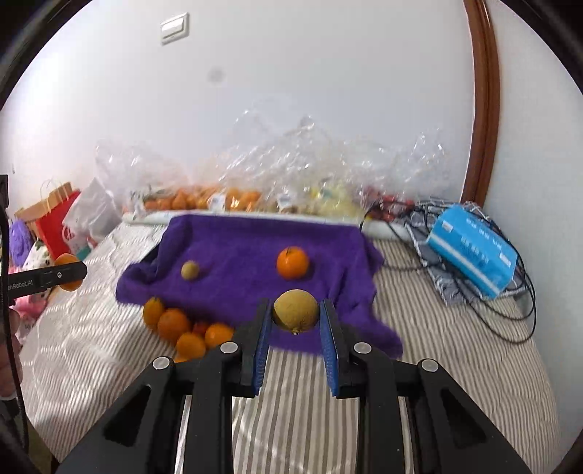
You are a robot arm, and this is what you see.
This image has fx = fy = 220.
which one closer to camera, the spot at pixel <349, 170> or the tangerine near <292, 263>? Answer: It's the tangerine near <292, 263>.
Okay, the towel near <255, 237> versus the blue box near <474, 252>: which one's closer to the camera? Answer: Should be the blue box.
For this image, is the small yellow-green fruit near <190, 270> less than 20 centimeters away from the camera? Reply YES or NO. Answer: NO
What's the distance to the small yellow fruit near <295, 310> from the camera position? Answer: About 11.0 centimeters from the camera.
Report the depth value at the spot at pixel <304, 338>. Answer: 21.4 centimeters from the camera.
